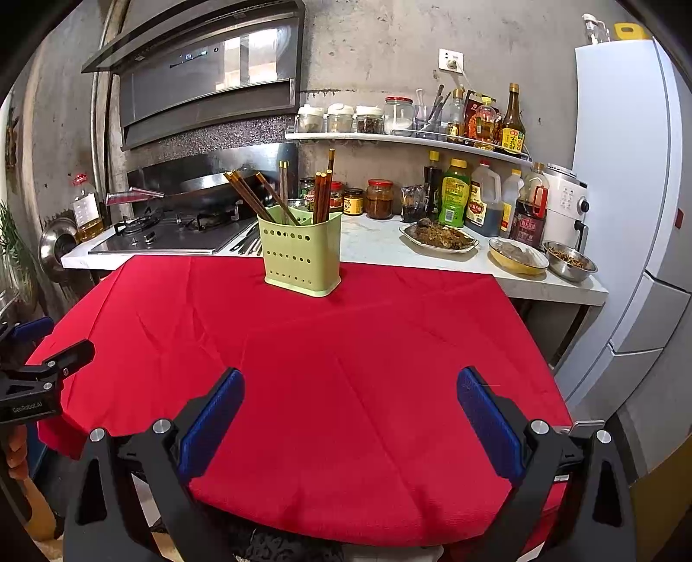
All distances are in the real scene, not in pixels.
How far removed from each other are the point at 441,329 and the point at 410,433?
19.3cm

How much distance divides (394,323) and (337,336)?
9.4 centimetres

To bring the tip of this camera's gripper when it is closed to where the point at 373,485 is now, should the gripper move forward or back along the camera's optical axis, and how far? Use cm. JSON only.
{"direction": "forward", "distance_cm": 7.7}

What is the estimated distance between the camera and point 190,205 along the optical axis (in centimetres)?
63.9

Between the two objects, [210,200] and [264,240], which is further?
[210,200]

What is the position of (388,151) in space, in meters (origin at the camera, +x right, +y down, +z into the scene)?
(0.135, -0.497, 0.812)

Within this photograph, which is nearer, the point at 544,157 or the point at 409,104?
the point at 409,104

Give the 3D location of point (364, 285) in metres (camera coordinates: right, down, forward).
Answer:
(0.029, -0.021, 0.504)

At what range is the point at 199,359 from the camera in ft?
1.073

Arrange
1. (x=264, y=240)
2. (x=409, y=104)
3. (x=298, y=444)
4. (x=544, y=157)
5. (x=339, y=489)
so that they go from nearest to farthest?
(x=339, y=489), (x=298, y=444), (x=264, y=240), (x=409, y=104), (x=544, y=157)

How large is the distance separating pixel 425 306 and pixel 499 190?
0.587 m

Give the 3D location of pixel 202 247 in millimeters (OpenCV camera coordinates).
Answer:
(-396, -131, 634)

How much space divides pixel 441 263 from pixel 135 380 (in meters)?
0.654

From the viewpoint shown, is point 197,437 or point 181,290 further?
point 181,290

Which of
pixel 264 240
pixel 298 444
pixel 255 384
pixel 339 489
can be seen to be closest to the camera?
pixel 339 489

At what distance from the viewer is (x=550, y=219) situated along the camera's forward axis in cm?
64.2

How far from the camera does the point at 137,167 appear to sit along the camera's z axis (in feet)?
2.839

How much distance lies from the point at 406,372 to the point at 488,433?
259 mm

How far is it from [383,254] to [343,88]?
0.613 meters

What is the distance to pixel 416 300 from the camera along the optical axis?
1.536 feet

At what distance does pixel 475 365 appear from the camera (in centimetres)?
33.6

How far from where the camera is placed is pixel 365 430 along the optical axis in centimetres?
26.1

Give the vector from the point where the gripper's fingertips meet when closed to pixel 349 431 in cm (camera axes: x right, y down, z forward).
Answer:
(-0.1, 10.8, 13.0)

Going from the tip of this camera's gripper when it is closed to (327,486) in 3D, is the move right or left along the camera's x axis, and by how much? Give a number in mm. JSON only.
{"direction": "left", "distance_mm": 21}

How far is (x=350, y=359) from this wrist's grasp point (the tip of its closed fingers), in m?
0.223

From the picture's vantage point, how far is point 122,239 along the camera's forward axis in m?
0.728

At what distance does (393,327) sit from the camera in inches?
15.90
